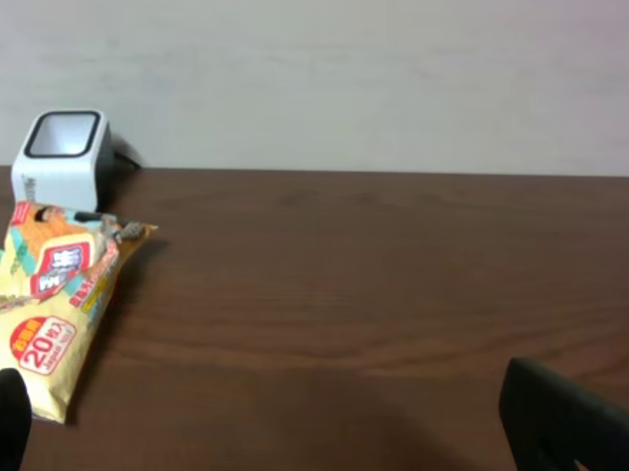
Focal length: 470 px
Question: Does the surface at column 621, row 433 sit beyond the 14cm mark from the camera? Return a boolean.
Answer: False

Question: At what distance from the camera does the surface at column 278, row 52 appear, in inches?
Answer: I'd estimate 21.8in.

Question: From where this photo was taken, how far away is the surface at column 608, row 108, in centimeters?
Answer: 61.9cm from the camera.

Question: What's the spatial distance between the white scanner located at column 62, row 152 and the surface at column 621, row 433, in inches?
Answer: Roughly 20.5in.

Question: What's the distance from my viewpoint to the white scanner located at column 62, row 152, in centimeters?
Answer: It's about 47.0cm away.

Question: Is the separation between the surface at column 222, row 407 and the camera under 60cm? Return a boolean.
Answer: True

